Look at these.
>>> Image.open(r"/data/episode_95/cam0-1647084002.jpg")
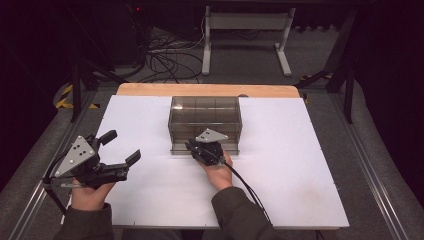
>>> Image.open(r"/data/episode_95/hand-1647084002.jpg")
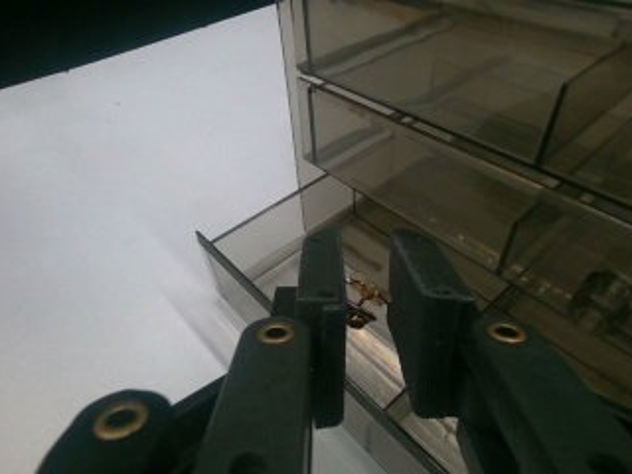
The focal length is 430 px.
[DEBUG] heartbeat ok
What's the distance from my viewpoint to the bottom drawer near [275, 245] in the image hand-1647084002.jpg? roughly 160 mm
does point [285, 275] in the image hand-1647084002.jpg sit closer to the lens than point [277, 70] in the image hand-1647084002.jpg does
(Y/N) Y
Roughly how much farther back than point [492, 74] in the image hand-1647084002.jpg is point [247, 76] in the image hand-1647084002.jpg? roughly 224 mm
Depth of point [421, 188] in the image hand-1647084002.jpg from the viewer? roughly 117 mm
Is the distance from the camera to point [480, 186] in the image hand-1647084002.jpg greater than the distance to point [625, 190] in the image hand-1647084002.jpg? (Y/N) Y
